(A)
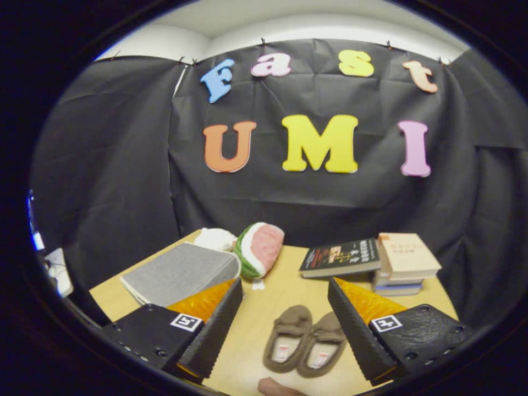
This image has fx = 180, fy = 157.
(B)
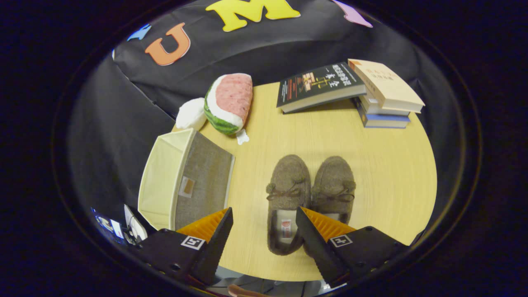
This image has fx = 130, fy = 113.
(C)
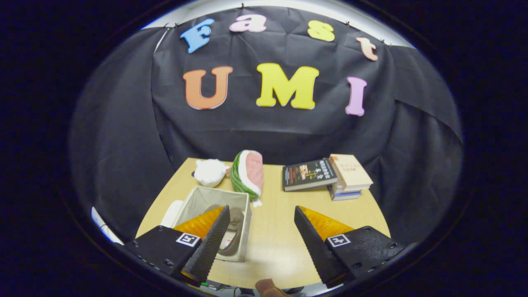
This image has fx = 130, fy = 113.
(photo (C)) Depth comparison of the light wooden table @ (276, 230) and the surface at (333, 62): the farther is the surface at (333, 62).
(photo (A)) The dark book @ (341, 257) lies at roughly 493 millimeters from the camera.
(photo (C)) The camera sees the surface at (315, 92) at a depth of 682 millimeters.
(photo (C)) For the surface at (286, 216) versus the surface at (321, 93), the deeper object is the surface at (321, 93).
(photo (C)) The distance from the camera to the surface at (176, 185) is 585 millimeters.
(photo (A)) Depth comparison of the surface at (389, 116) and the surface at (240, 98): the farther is the surface at (240, 98).
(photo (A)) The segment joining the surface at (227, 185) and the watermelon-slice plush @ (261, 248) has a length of 534 millimeters.
